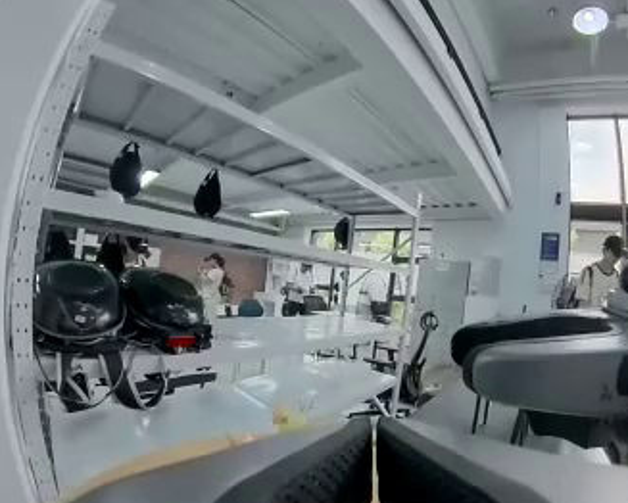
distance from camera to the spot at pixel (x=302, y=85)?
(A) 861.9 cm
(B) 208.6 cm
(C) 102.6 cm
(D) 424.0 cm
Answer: (B)
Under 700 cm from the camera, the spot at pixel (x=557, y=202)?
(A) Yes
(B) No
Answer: (A)
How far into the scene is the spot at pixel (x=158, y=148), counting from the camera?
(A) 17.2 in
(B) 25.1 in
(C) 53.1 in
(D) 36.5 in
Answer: (C)
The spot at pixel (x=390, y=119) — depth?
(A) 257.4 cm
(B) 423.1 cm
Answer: (A)
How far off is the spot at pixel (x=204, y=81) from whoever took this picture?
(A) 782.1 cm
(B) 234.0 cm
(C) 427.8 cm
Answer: (B)
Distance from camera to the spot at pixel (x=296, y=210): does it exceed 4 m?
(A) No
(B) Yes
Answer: (B)
